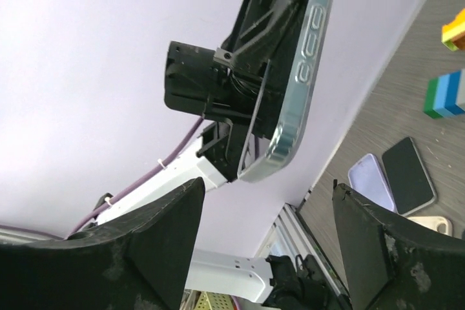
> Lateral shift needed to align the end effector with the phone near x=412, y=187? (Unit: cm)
24.1 cm to the right
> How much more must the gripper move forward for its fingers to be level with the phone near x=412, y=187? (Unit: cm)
~17.8 cm
